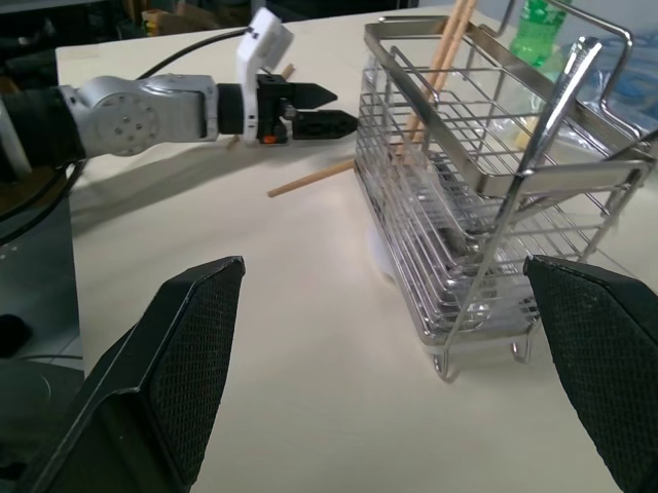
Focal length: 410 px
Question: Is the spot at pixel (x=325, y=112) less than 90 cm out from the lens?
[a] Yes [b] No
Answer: [a] Yes

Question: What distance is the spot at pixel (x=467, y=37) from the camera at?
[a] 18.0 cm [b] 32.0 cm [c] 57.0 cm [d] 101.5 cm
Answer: [b] 32.0 cm

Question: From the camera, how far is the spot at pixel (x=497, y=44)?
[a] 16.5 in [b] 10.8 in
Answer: [b] 10.8 in

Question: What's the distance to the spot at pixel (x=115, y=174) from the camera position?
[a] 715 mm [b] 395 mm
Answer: [b] 395 mm

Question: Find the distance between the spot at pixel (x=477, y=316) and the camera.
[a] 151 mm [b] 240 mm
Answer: [b] 240 mm

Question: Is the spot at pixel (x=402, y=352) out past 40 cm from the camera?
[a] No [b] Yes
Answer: [a] No

